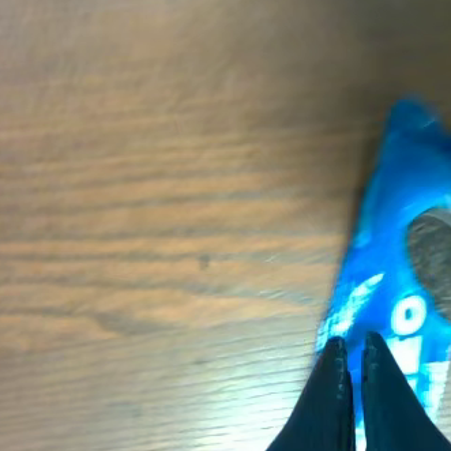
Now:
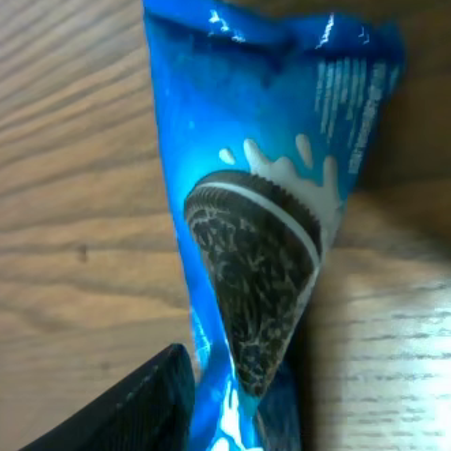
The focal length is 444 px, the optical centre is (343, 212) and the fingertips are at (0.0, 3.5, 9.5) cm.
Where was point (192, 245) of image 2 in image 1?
[398, 247]
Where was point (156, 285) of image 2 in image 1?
[282, 289]
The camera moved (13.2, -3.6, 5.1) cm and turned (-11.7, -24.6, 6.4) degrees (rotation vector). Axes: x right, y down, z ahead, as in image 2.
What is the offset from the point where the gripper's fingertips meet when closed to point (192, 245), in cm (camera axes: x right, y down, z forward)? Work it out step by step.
In image 1: (398, 247)
Lens distortion: small
Without the rotation = (398, 247) rotated by (11.7, 24.6, -6.4) degrees = (617, 133)
Disparity in x = 617 - 192 = 425 px
Pixels from centre = 617 - 343 = 274 px
Depth = (focal length * move right - pixels from centre * move ahead) / disparity = (444 * 13.2 - 274 * 5.1) / 425 = (5860.8 - 1397.4) / 425 = 4463.4 / 425 = 10.5 cm
Right of the camera = (x - centre x) * depth / focal length = (192 - 343) * 10.5 / 444 = -3.6 cm
Down from the camera = (y - centre y) * depth / focal length = (245 - 212) * 10.5 / 444 = 0.8 cm
From the fingertips = (right, down, depth) - fingertips = (-3.6, 0.8, 10.5) - (0.0, 3.5, 9.5) = (-3.6, -2.7, 1.0) cm
Between the fingers? no
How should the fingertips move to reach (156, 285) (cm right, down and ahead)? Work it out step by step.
In image 1: (282, 289)
Lens distortion: small
Without the rotation = (282, 289) rotated by (11.7, 24.6, -6.4) degrees = (481, 193)
Disparity in x = 481 - 156 = 325 px
Pixels from centre = 481 - 343 = 138 px
Depth = (focal length * move right - pixels from centre * move ahead) / disparity = (444 * 13.2 - 138 * 5.1) / 325 = (5860.8 - 703.8) / 325 = 5157 / 325 = 15.9 cm
Right of the camera = (x - centre x) * depth / focal length = (156 - 343) * 15.9 / 444 = -6.7 cm
Down from the camera = (y - centre y) * depth / focal length = (285 - 212) * 15.9 / 444 = 2.6 cm
From the fingertips = (right, down, depth) - fingertips = (-6.7, 2.6, 15.9) - (0.0, 3.5, 9.5) = (-6.7, -0.9, 6.4) cm
Between the fingers? no
